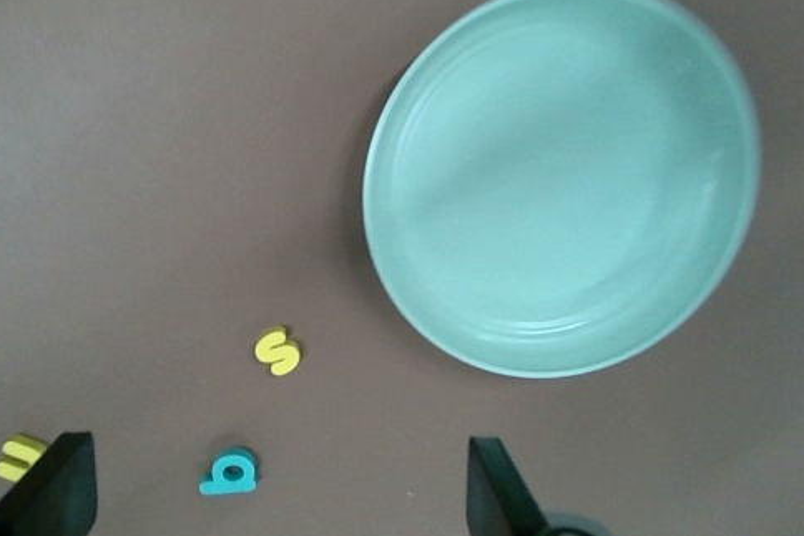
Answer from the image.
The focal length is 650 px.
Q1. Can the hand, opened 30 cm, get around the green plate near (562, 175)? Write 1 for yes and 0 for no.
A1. 1

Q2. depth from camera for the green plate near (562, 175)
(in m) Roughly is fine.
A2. About 0.33 m.

